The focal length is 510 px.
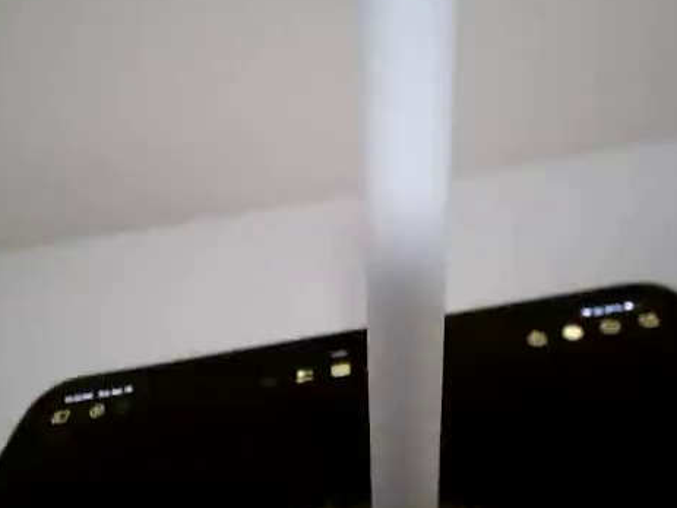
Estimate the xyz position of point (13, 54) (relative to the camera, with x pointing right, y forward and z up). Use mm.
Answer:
(-188, 303, 114)

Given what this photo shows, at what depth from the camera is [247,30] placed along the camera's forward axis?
294 mm

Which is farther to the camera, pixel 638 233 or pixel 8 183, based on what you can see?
pixel 8 183

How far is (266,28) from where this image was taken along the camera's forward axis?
294 mm

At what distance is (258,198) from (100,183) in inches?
4.13

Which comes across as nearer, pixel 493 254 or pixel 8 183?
pixel 493 254

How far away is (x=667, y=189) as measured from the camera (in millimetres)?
254

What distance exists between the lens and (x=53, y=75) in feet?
1.010

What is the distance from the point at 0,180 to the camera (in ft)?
1.110

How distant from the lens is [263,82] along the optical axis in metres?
0.306

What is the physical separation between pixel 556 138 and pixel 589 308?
0.179m

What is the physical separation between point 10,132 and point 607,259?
0.344 metres

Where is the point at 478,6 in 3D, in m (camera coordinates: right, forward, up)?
(0.073, 0.290, 0.129)

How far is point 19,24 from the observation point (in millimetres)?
296

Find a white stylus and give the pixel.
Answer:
(407, 224)

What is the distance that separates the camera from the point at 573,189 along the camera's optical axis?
0.280 meters

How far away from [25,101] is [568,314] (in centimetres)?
32.3
